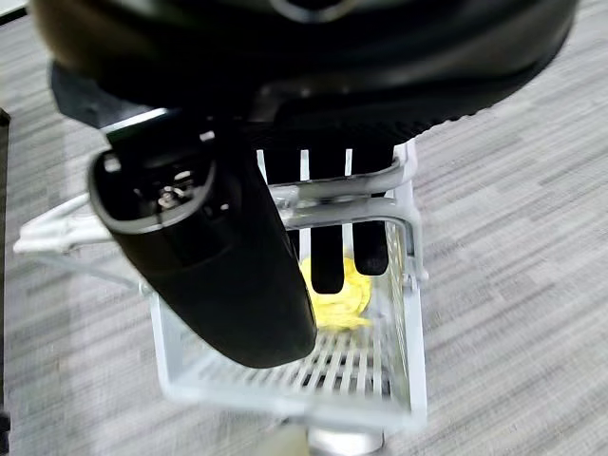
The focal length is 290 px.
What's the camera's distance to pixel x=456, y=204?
I'd estimate 0.743 m.

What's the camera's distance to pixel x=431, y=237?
I'd estimate 0.712 m.

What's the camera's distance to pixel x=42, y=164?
I'd estimate 1.033 m.

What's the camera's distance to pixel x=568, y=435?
I'd estimate 0.508 m.

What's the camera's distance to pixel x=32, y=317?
I'd estimate 0.761 m.

